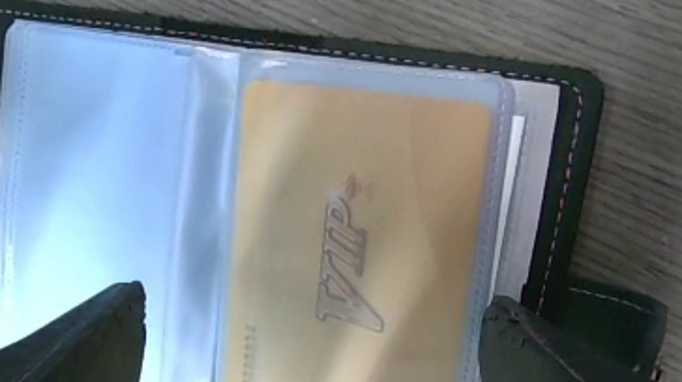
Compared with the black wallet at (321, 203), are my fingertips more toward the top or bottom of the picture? bottom
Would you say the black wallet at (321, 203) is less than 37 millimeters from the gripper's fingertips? yes
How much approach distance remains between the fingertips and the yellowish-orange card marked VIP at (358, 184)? 2.3 centimeters
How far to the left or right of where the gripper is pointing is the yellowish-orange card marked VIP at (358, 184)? 1.1 centimeters to the right
